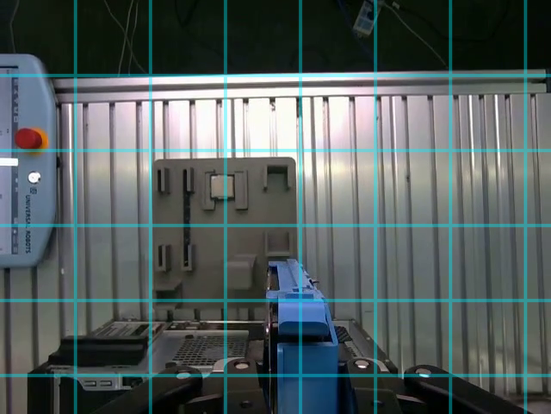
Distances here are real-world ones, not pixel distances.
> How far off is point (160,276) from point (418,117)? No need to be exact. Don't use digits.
four hundred fifty-four millimetres
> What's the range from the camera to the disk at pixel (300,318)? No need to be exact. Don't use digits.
one hundred twenty-three millimetres
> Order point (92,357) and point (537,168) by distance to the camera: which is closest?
point (92,357)
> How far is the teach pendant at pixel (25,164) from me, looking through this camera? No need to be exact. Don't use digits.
four hundred sixty-nine millimetres
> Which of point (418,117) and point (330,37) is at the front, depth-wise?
point (418,117)
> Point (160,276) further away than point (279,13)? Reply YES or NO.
NO
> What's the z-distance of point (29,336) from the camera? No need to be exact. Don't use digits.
four hundred ninety-nine millimetres
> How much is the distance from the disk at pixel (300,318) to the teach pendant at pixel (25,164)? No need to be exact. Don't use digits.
five hundred five millimetres
